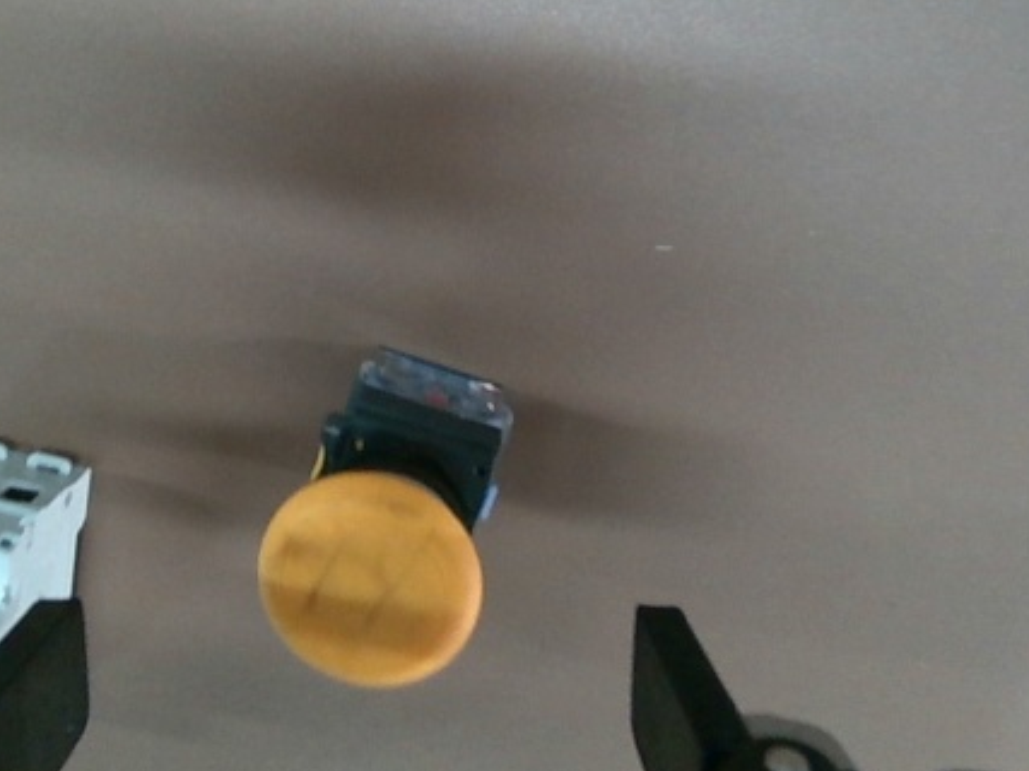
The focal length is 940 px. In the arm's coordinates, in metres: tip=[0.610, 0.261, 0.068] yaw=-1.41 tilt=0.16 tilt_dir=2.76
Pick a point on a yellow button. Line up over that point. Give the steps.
Yellow button: pixel (369, 584)
Spot straight below the gripper: (368, 629)
Error right in the image ~ 0.001 m
Error up in the image ~ 0.012 m
Image right, in the arm's axes = (cos(yaw), sin(yaw)) = (cos(-1.41), sin(-1.41)) = (0.160, -0.987)
Image up, in the arm's axes = (-sin(yaw), cos(yaw)) = (0.987, 0.160)
Move = error right * image right + error up * image up = 0.001 * (0.160, -0.987) + 0.012 * (0.987, 0.160) = (0.012, 0.001) m
Target = tip + move = (0.610, 0.261) + (0.012, 0.001) = (0.622, 0.262) m
Distance to move = sqrt(0.012**2 + 0.001**2) = 0.012 m
Lined up to begin with (within 0.02 m)? 0.012 < 0.02, so yes
